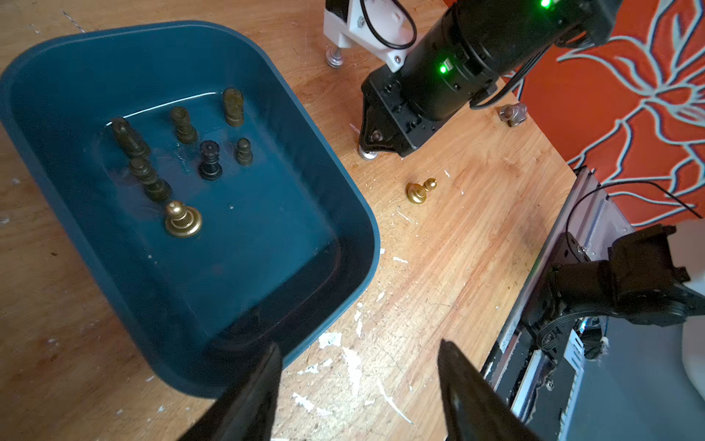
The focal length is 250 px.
- Along the optical axis, what's the offset from the point at column 71, row 15 to the point at column 647, row 420? Answer in mm.
= 141
- Distance of the point at column 421, row 95 from the lens? Answer in mm.
= 189
- From the camera, how far is the point at column 306, row 376? Answer in mm.
= 211
- The point at column 245, row 201 or the point at column 562, row 191: which one is nearer the camera?
= point at column 245, row 201
